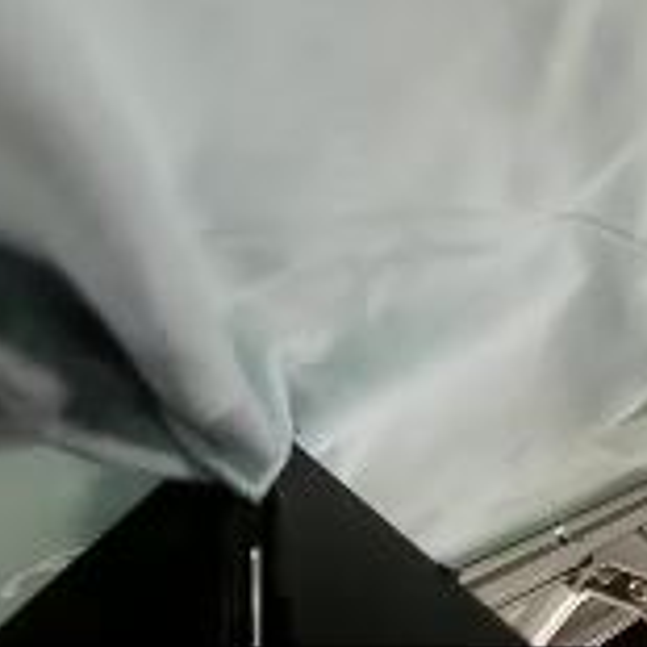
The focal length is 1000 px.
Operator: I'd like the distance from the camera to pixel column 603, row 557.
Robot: Its depth is about 40 cm.
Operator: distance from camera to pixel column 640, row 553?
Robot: Maybe 40 cm.
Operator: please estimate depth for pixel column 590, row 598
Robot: Roughly 40 cm from the viewpoint.
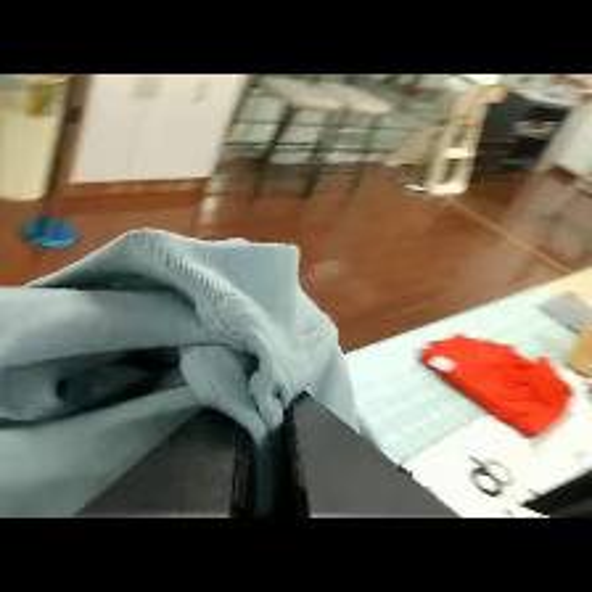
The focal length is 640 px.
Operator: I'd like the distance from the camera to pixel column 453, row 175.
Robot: Its depth is about 445 cm.
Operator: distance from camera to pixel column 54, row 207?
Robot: Maybe 250 cm.
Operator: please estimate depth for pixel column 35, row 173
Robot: Roughly 248 cm from the viewpoint.
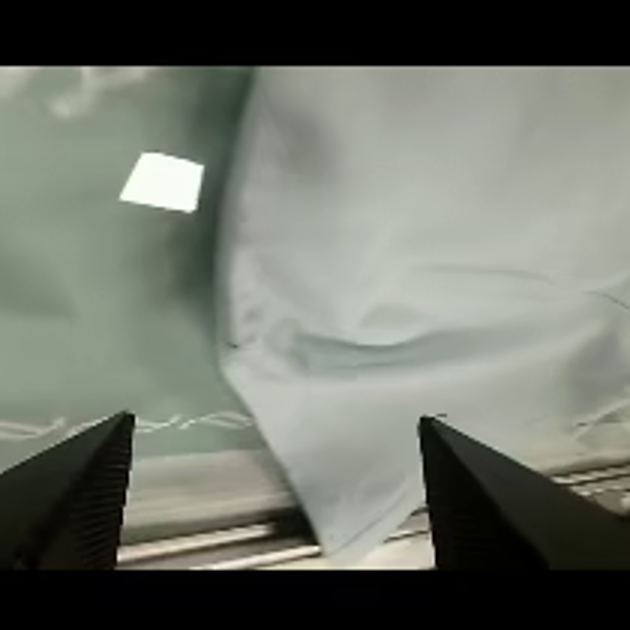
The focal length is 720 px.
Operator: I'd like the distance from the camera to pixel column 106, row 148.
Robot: Its depth is about 18 cm.
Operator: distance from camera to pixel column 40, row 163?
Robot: Maybe 18 cm.
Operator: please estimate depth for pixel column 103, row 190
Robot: Roughly 19 cm from the viewpoint.
